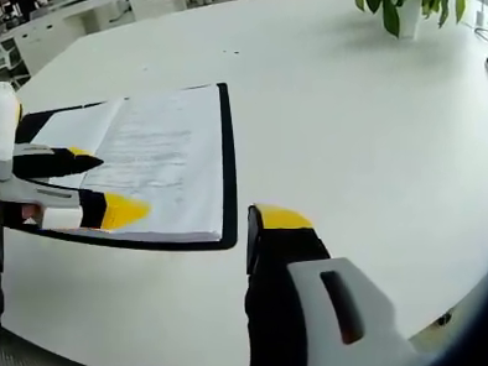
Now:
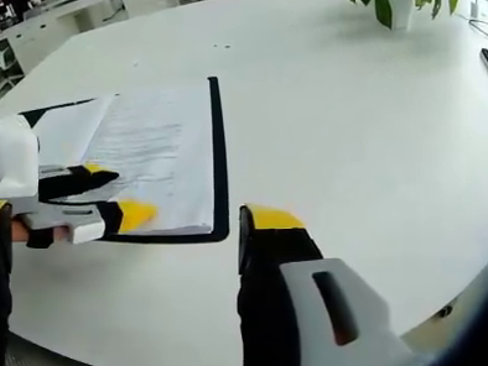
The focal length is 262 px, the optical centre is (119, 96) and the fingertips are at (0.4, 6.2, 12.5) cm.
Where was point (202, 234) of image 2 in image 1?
[211, 241]
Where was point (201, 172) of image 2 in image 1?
[210, 179]
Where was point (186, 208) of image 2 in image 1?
[195, 214]
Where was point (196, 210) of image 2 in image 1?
[205, 217]
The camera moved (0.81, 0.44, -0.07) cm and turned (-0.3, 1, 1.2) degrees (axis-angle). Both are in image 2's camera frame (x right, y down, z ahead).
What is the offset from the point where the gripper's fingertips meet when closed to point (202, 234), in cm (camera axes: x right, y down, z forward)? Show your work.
In image 1: (211, 241)
Lens distortion: too large to triangulate
Estimated depth: about 21.6 cm
Right of the camera: about 7.9 cm
Down from the camera: about 13.1 cm
From the fingertips = (right, down, depth) - fingertips = (7.9, 13.1, 21.6) - (0.4, 6.2, 12.5) = (7.5, 6.9, 9.1) cm
Between the fingers? no
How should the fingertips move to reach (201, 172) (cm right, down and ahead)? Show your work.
In image 1: (210, 179)
Lens distortion: too large to triangulate
Estimated depth: about 27.4 cm
Right of the camera: about 9.1 cm
Down from the camera: about 8.5 cm
From the fingertips = (right, down, depth) - fingertips = (9.1, 8.5, 27.4) - (0.4, 6.2, 12.5) = (8.7, 2.3, 14.9) cm
Between the fingers? no
